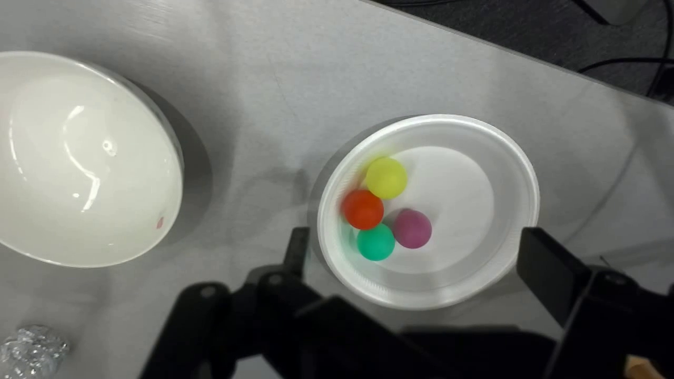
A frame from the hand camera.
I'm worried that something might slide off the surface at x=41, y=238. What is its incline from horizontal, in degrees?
69°
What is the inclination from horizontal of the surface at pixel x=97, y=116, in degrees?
4°
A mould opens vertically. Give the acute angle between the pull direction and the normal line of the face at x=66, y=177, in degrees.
22°
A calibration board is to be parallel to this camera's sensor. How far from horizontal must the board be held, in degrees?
26°
